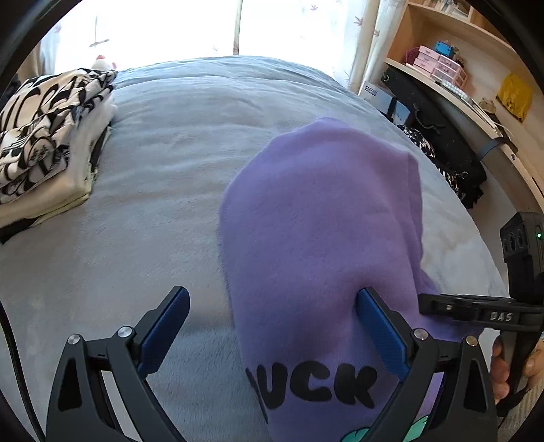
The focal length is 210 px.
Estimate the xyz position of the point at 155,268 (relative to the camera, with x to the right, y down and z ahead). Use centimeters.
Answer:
(-11.8, 3.8, 18.9)

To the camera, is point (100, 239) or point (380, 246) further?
point (100, 239)

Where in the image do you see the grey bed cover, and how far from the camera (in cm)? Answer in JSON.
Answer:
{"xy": [163, 177], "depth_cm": 25.7}

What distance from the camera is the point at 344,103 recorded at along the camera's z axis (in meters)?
0.56

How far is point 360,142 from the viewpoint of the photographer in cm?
15.5

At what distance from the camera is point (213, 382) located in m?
0.14

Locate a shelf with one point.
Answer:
[480,55]

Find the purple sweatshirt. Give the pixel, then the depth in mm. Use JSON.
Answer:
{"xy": [316, 218], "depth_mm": 125}

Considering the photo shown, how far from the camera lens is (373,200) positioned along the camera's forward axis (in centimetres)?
13.4

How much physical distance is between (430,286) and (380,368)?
136mm

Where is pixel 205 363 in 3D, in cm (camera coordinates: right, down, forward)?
(-5.6, 11.4, 14.8)

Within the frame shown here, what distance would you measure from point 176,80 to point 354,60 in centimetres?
94.1

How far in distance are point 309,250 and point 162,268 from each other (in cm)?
15.5

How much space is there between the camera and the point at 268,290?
0.362ft

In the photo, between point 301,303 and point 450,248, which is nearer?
point 301,303

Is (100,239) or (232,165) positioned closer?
(100,239)

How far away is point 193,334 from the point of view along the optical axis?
0.533ft

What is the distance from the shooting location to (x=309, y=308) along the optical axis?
0.10 m

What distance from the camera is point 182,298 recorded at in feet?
0.34

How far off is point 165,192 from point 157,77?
21.76 inches
